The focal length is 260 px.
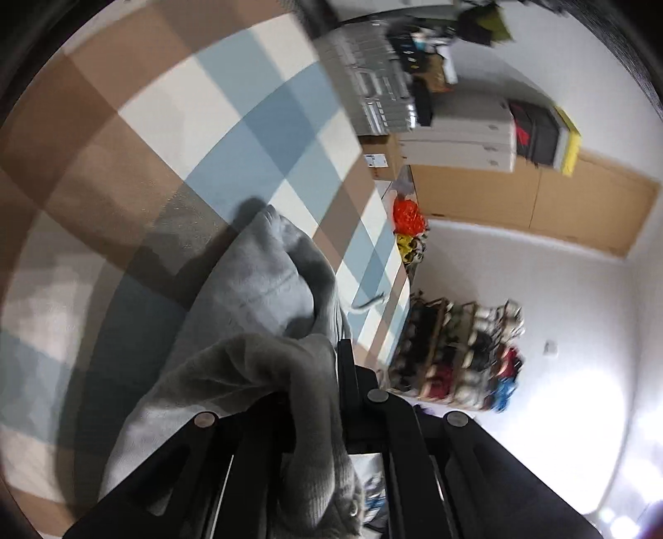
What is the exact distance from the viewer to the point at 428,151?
1.120 metres

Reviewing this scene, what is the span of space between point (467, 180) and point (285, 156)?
6.338 ft

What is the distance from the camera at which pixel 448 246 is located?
6.749 ft

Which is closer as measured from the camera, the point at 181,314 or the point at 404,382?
the point at 181,314

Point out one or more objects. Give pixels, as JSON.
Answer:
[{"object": "grey hoodie", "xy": [256, 297]}]

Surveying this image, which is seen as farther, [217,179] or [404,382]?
[404,382]

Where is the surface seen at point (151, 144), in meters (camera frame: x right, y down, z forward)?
(-0.086, -0.068, 0.088)

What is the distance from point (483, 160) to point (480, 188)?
0.741 meters

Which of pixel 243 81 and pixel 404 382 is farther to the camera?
pixel 404 382

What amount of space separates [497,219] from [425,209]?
659 millimetres

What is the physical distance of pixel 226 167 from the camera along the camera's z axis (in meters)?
0.133

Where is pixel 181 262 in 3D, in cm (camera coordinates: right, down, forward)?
(-8.0, -1.3, 12.3)

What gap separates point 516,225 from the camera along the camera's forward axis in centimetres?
173.5

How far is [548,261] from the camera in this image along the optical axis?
166.3 cm

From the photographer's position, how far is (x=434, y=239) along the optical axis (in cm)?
213.7

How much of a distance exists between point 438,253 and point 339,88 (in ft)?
5.318

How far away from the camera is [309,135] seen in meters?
0.188

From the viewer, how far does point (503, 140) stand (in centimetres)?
87.0
